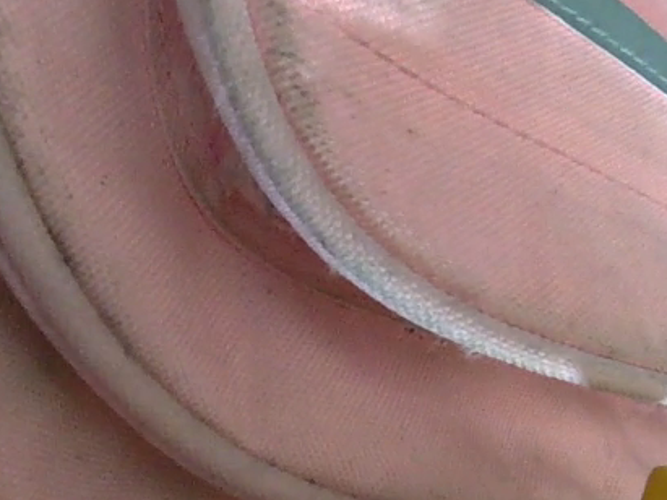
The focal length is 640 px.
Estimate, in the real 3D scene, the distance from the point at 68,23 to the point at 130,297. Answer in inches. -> 1.6 in
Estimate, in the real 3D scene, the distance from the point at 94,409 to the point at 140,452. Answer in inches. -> 0.4 in
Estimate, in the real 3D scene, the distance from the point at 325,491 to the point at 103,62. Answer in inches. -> 2.8 in
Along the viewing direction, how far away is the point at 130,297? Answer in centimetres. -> 8.9 cm
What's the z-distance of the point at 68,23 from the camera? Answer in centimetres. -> 9.0 cm
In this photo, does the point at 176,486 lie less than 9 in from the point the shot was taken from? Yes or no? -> yes
